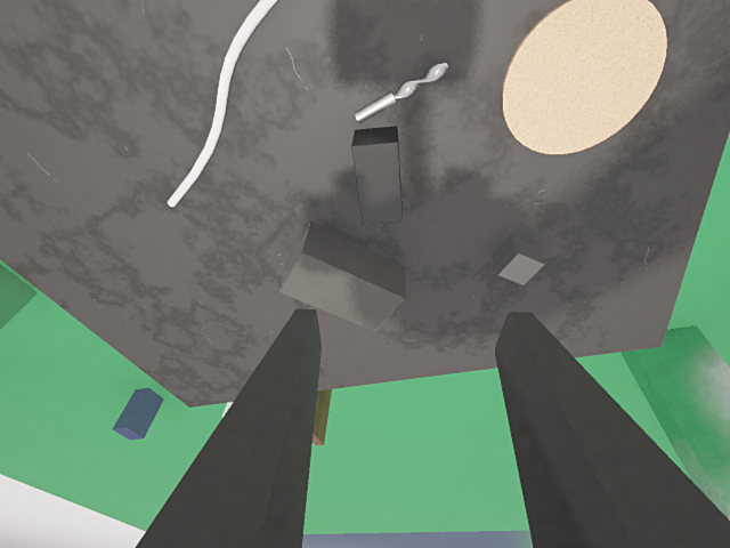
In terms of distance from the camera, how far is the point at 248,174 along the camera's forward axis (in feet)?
1.013

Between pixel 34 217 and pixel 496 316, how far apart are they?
0.486 metres

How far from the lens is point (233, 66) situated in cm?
25.0

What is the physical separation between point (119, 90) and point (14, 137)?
11.4 centimetres

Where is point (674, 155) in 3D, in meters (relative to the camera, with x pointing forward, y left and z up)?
(0.277, -0.237, 0.090)

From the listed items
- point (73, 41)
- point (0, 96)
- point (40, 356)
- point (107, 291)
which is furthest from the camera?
point (40, 356)

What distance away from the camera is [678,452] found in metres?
1.323

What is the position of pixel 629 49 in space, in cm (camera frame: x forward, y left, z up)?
(23.0, -16.8, 14.2)

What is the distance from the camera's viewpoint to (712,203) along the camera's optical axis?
45.01 inches

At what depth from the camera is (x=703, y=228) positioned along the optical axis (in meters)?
1.205

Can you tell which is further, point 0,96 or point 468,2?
point 0,96

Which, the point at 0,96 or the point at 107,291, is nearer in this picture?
the point at 0,96

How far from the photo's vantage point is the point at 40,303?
5.499 feet

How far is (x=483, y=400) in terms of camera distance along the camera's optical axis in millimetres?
2012

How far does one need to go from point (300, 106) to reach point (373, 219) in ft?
0.329

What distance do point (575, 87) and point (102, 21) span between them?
1.050ft

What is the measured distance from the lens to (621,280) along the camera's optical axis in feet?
1.189
